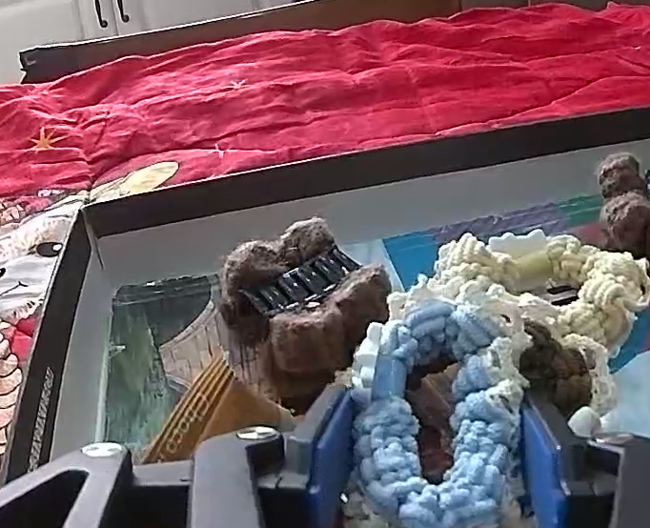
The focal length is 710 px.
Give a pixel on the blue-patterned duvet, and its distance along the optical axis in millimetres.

I don't see any blue-patterned duvet in this image.

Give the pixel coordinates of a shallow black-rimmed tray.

[61, 294]

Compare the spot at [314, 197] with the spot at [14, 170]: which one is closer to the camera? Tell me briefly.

The spot at [314, 197] is the nearer one.

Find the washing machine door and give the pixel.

I don't see the washing machine door anywhere in the frame.

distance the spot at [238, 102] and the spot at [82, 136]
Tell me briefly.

About 104 millimetres, straight-line.

